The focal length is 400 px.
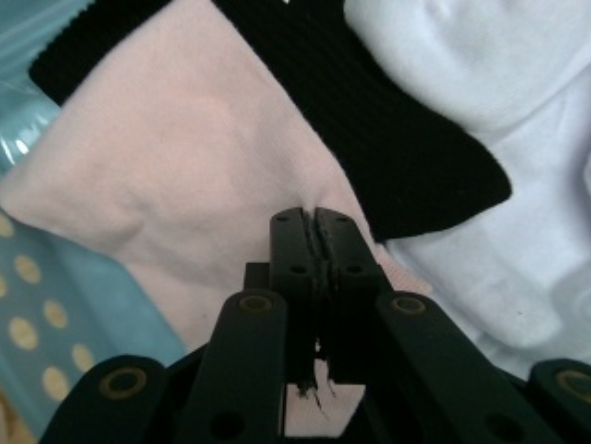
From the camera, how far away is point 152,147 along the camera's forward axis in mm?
113

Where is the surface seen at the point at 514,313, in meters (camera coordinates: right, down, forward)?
(0.071, 0.030, 0.133)

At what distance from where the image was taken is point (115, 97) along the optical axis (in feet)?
0.36

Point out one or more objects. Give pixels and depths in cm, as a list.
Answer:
- pale pink cloth sock (170, 158): 11.4 cm
- black ribbed sock (401, 139): 11.9 cm

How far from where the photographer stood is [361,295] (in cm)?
7.9

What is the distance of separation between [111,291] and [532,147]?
15.1 centimetres

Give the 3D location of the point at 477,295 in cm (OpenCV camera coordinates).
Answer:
(5.9, 2.4, 13.4)

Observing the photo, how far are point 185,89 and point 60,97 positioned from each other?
1.66 inches

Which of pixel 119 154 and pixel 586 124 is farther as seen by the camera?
pixel 586 124

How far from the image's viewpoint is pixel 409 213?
0.391 ft

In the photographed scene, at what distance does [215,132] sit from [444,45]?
0.230 feet

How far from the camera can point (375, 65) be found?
12.0 centimetres

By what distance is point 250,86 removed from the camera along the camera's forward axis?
0.11 metres

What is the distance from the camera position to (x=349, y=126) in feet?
0.39

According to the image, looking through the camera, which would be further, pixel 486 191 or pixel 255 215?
pixel 486 191

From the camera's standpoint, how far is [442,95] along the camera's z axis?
11.8cm

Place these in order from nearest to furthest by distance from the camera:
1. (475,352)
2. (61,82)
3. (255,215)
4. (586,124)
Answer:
1. (475,352)
2. (255,215)
3. (61,82)
4. (586,124)

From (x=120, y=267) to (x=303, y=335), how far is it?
3.11 inches
